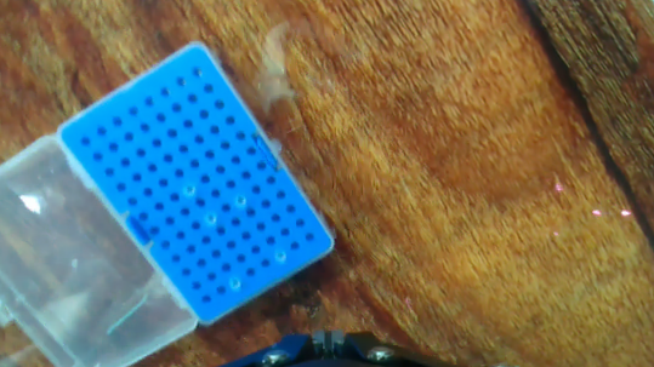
Work out how far point column 238, row 6 is from the camera's viewpoint. In inches, please. Reply in plain English.
About 11.2 inches from the camera.
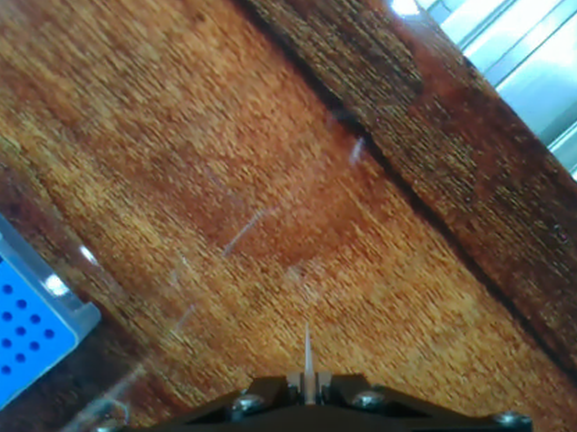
Work out how far point column 134, row 410 is from the camera's viewpoint. In inches, please. Reply in plain English.
About 12.8 inches from the camera.
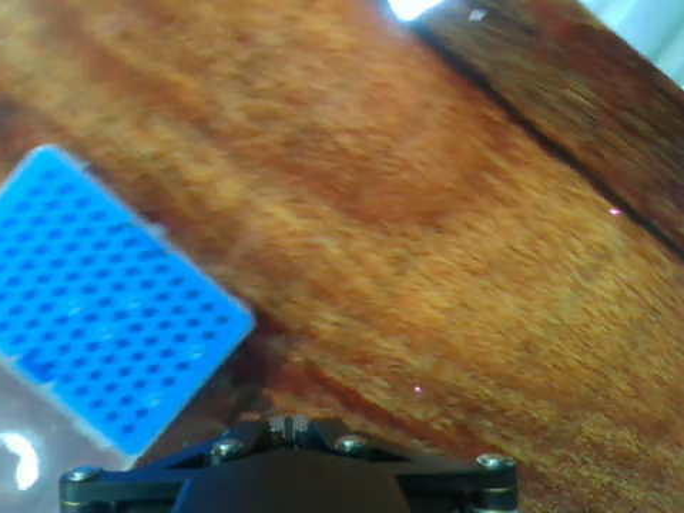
Work out how far point column 522, row 337 is from the camera's viewpoint. In inches, please. Reply in plain English.
About 13.0 inches from the camera.
